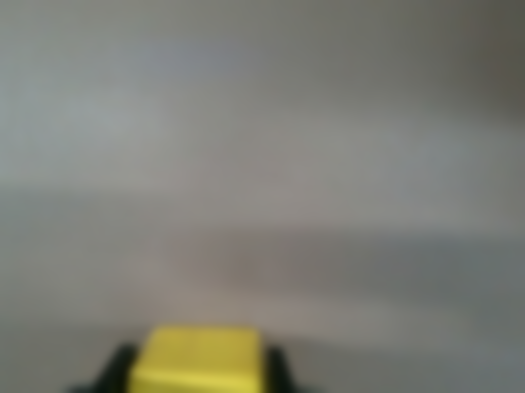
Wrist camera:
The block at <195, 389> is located 3 cm from the end effector's fingertips.
